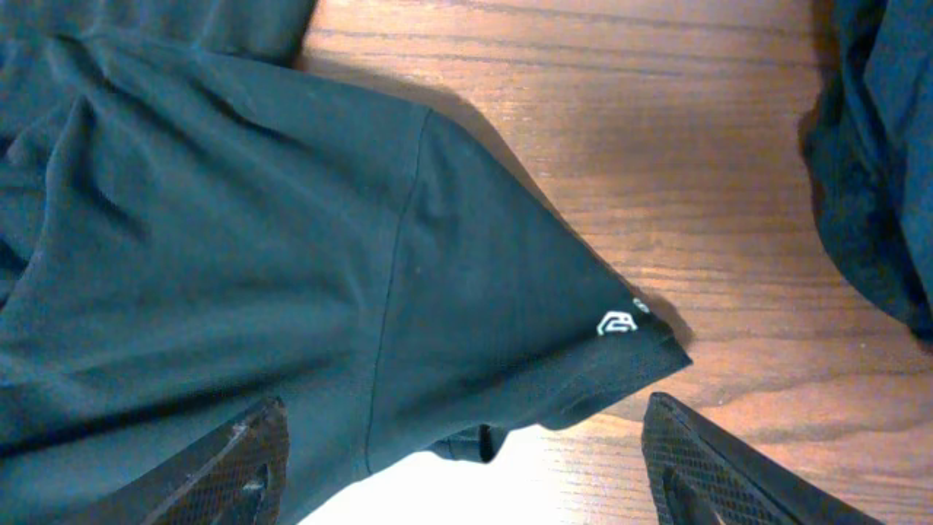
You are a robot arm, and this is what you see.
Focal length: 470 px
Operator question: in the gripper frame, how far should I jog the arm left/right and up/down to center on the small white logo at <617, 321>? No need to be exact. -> 76 mm to the right / 53 mm down
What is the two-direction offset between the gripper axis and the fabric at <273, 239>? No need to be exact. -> 107 mm to the left / 29 mm down
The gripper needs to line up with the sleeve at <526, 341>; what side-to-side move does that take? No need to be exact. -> 32 mm to the right
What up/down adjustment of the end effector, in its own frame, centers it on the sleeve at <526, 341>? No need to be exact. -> 65 mm down
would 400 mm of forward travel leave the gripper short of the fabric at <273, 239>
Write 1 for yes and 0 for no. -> 0
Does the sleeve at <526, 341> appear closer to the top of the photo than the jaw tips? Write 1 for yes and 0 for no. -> 1
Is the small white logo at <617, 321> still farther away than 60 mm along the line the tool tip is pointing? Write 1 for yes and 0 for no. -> 1
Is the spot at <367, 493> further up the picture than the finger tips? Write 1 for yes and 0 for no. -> 0
